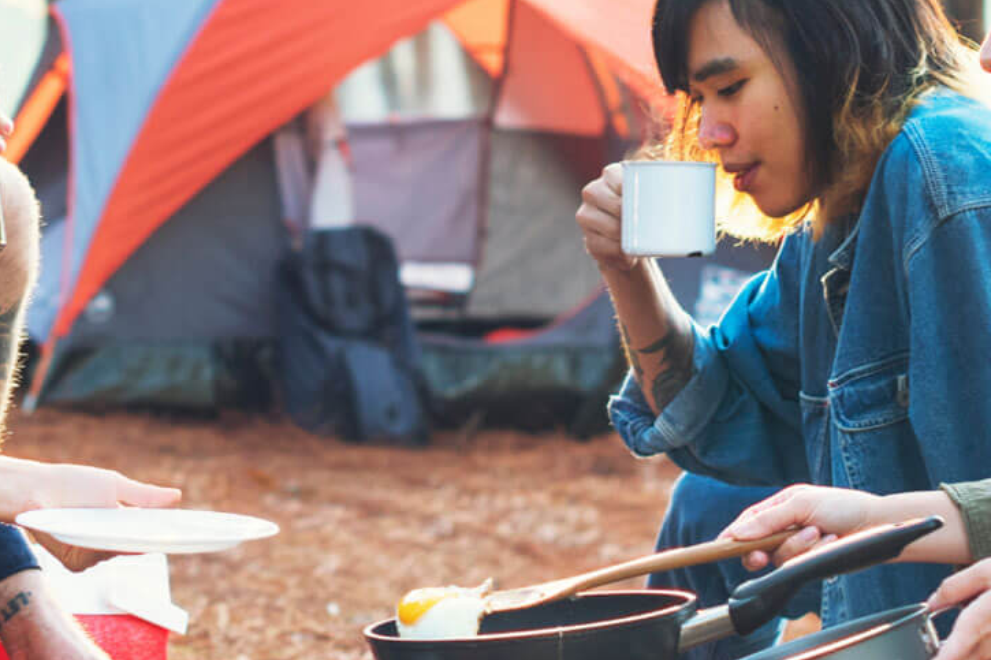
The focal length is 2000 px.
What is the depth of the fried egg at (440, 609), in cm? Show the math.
Edges: (396, 612), (484, 612)
Real size ≈ 8.9 cm
Size in the image = 484 − 396 = 88 px
Distance = focal length × real size / size in the image = 2000 × 8.9 / 88 = 202.3 cm
